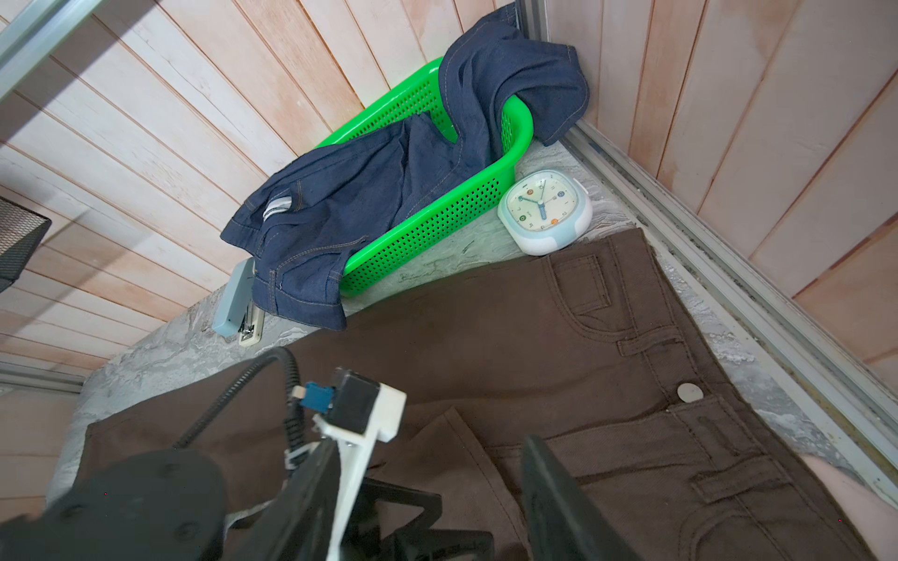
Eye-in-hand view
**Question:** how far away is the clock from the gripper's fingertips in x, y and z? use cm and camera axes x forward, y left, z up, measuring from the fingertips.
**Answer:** (28.6, -14.2, 12.7)

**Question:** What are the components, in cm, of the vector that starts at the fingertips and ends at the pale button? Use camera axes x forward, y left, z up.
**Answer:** (16.8, -22.1, -4.2)

